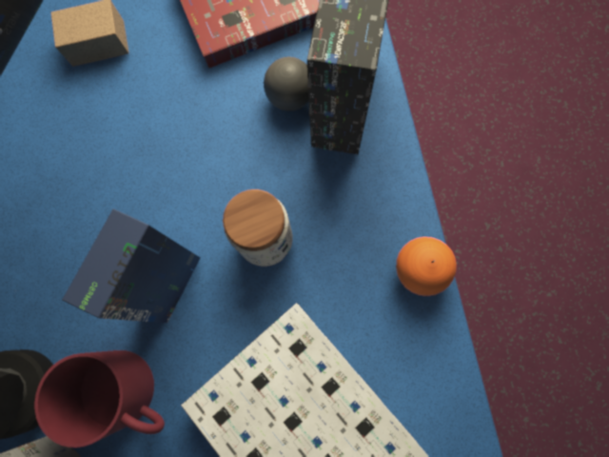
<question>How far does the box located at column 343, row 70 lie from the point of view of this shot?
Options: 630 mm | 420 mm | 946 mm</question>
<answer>420 mm</answer>
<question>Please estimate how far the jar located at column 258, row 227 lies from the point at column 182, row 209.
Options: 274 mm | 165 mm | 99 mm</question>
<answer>165 mm</answer>
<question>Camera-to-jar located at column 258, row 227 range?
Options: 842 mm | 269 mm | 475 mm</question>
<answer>475 mm</answer>
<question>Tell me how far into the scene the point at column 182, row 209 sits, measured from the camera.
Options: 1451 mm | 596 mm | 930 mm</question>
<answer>596 mm</answer>
